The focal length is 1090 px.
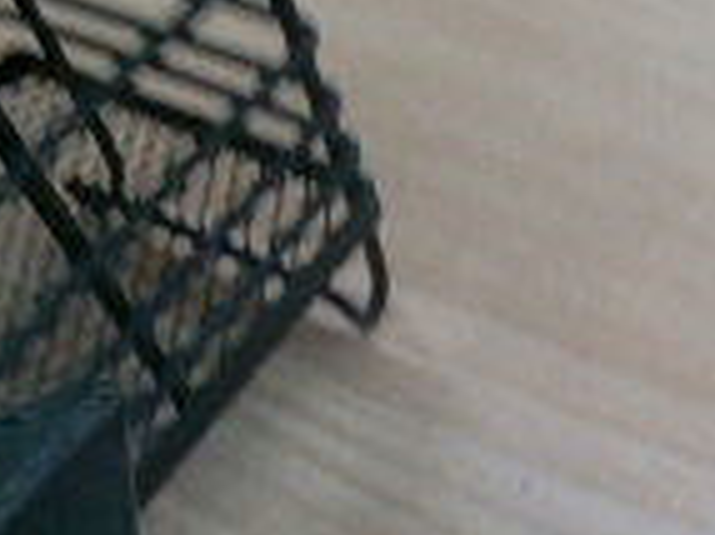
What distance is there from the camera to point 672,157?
197mm

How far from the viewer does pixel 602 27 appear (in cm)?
22.3

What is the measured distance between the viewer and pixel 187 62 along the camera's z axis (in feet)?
0.800

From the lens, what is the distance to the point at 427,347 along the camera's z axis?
0.596 feet

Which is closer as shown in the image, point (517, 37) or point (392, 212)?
point (392, 212)

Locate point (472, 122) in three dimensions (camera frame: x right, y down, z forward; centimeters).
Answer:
(2.3, -2.8, 21.3)

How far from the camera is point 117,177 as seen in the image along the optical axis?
21.5cm

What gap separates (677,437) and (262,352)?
64mm

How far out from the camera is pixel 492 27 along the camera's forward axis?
0.754 ft

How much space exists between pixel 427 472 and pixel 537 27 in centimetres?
10.4

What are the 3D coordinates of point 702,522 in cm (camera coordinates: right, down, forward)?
(5.0, 3.7, 15.1)

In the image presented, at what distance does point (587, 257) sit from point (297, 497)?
0.210 ft

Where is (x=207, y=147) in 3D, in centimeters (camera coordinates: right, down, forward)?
(-1.7, -1.4, 13.0)

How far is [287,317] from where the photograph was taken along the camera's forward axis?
5.97 inches

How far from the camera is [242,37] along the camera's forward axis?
244 millimetres

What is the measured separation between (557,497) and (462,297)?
42mm

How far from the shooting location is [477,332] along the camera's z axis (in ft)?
0.595

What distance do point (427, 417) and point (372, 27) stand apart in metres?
0.099
